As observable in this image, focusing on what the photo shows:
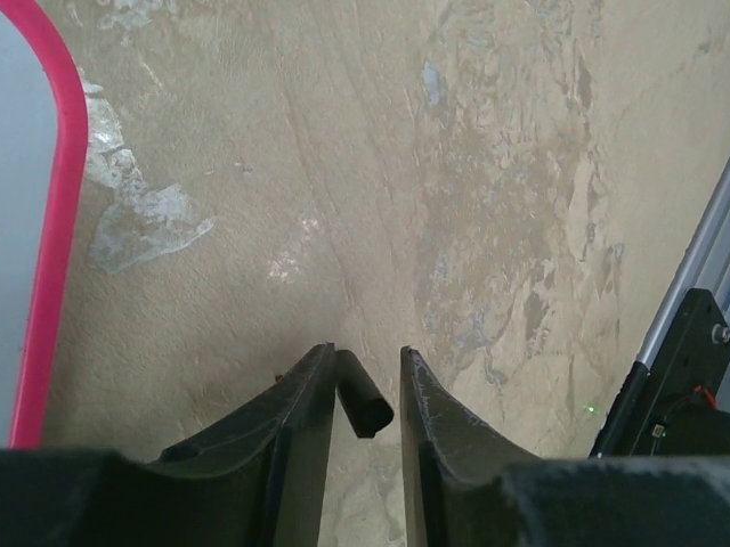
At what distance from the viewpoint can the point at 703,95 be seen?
299 millimetres

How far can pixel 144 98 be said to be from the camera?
5.31 inches

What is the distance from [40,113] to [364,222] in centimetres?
10.2

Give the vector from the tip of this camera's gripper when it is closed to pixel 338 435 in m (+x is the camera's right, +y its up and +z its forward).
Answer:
(-0.010, -0.033, 0.028)

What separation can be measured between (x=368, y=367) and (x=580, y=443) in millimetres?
151

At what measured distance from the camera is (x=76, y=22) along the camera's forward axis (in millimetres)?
126

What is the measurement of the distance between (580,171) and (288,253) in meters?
0.159

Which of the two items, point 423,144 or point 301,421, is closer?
point 301,421

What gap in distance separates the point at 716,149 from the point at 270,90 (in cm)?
31.4

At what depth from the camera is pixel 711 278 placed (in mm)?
317

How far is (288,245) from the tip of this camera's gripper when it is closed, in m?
0.044

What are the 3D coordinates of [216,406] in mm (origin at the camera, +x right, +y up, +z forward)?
(-45, -41, 152)

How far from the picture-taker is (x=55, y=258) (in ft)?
0.326

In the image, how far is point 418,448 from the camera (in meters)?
0.076

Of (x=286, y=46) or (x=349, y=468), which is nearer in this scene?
(x=286, y=46)

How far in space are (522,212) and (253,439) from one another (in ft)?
0.567

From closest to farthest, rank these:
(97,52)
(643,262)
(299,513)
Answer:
(299,513) → (97,52) → (643,262)

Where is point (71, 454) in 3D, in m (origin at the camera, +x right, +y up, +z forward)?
(-0.020, -0.013, 0.035)

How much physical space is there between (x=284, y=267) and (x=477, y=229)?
8.7 centimetres

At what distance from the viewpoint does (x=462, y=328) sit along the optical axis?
0.670 feet

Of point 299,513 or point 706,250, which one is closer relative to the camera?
point 299,513

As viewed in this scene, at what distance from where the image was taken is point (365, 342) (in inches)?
7.04

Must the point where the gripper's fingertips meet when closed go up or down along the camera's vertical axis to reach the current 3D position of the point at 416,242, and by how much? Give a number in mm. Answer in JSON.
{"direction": "up", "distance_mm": 38}

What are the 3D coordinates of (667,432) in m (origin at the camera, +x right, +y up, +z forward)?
(0.170, -0.089, 0.263)

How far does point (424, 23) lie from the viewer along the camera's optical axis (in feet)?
0.595

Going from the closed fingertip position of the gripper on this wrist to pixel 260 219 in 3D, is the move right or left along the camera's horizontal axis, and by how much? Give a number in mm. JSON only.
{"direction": "left", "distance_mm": 33}

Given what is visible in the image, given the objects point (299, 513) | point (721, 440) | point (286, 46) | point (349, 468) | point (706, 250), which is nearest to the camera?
point (299, 513)
